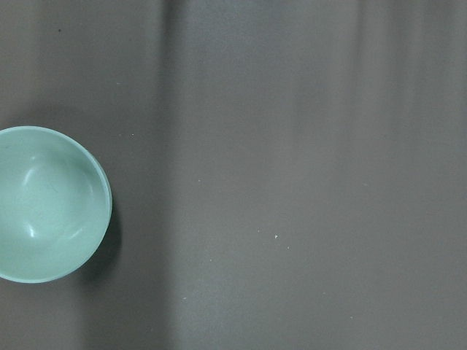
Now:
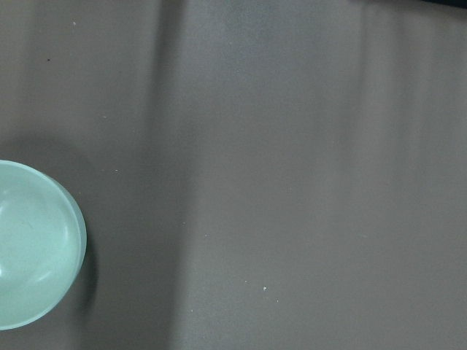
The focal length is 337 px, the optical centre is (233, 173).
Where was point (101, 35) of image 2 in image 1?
[108, 3]
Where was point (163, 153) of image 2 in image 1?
[176, 116]
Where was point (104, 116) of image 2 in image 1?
[117, 82]
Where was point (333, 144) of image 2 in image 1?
[334, 101]
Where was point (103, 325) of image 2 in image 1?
[130, 278]
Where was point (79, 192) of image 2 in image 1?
[99, 157]
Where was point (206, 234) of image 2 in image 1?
[220, 190]
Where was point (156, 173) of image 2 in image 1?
[170, 135]
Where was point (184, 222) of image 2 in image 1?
[199, 180]
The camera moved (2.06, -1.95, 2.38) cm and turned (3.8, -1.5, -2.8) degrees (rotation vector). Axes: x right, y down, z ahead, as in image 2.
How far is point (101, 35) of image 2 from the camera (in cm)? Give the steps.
Same point in image 1: (108, 3)
Lens distortion: small
Corrected for the turn = (108, 3) rotated by (-3.8, 1.5, 2.8) degrees = (129, 26)
Shift in x = 129 - 101 = 28 px
Pixels from centre = 129 - 233 = -104 px
Depth = (focal length × move right - pixels from centre × move ahead) / shift = (337 × 2.06 - (-104) × 2.38) / 28 = (694.22 - (-247.52)) / 28 = 941.74 / 28 = 33.6 cm
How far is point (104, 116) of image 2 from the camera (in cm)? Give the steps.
Same point in image 1: (117, 82)
Lens distortion: small
Corrected for the turn = (117, 82) rotated by (-3.8, 1.5, 2.8) degrees = (132, 101)
Shift in x = 132 - 104 = 28 px
Pixels from centre = 132 - 233 = -101 px
Depth = (focal length × move right - pixels from centre × move ahead) / shift = (337 × 2.06 - (-101) × 2.38) / 28 = (694.22 - (-240.38)) / 28 = 934.6 / 28 = 33.4 cm
